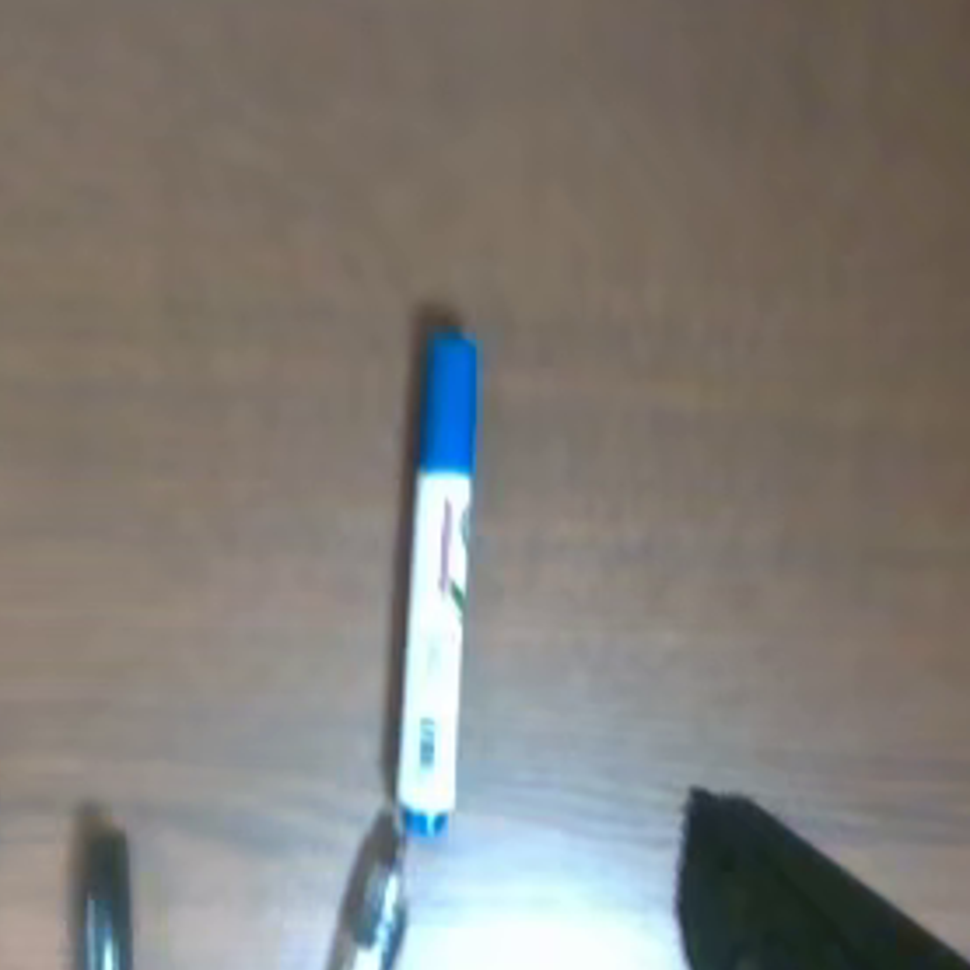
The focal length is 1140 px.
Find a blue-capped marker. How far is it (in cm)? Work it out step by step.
Location: (449, 404)
Opposite edges: (423, 835), (451, 332)
Span in pixels = √((451 - 423)² + (835 - 332)²) = 504 px
Actual span ≈ 14.3 cm
Depth = focal length × actual span / span in pixels = 1140 × 14.3 / 504 = 32.3 cm
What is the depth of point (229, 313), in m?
0.326
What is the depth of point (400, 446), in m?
0.332
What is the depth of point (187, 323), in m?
0.324
